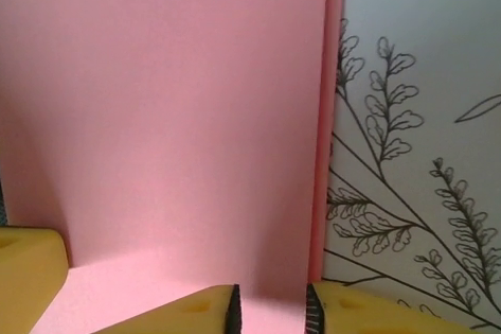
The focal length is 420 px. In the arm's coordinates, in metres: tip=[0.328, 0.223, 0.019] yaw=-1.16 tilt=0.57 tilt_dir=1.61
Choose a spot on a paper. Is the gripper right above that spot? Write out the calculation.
Paper: pixel (151, 22)
Spot straight below the gripper: (279, 297)
Offset right in the picture ~ -0.028 m
Offset up in the picture ~ 0.061 m
Picture right, in the arm's axes = (cos(yaw), sin(yaw)) = (cos(-1.16), sin(-1.16)) = (0.399, -0.917)
Picture up, in the arm's axes = (-sin(yaw), cos(yaw)) = (0.917, 0.399)
Move = offset right * picture right + offset up * picture up = -0.028 * (0.399, -0.917) + 0.061 * (0.917, 0.399) = (0.045, 0.050) m
New position = tip + move = (0.328, 0.223) + (0.045, 0.050) = (0.373, 0.273) m
Length of the move = sqrt(0.045**2 + 0.050**2) = 0.067 m
Lined up (within 0.02 m)? 0.067 >= 0.02, so no
